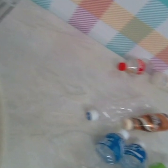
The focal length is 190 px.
Q: Could you tell me how far to the left or right the bottles at (113,148) is from the fingers? Round it.
A: 6 cm to the right.
Q: How far is it, along the gripper's heading, from the fingertips to the bottles at (113,148)? Round it.
A: ~24 cm.
Q: For the bottles at (113,148), give the up-or-down offset from the gripper's boresight in the wrist image. Round it.
A: 31 cm down.
